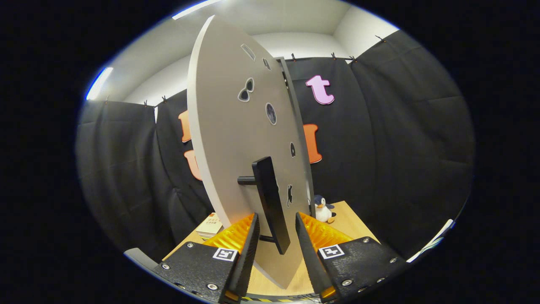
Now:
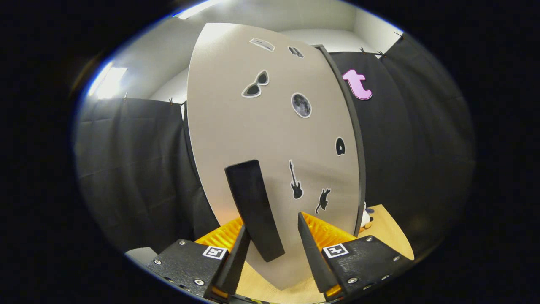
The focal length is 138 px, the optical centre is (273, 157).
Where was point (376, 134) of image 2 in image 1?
[337, 136]
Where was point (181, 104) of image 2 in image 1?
[155, 107]
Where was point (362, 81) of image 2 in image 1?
[325, 86]
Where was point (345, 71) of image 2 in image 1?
[310, 77]
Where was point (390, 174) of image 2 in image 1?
[351, 172]
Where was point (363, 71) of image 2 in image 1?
[328, 77]
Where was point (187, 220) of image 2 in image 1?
[165, 220]
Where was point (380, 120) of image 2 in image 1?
[342, 123]
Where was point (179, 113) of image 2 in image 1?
[153, 116]
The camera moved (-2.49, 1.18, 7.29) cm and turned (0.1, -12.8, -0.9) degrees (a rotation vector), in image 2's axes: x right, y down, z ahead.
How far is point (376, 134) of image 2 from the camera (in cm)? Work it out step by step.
Same point in image 1: (337, 136)
Lens distortion: too large to triangulate
Estimated depth: about 72.4 cm
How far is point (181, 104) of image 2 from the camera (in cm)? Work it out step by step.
Same point in image 1: (155, 107)
Lens distortion: too large to triangulate
Estimated depth: about 102.9 cm
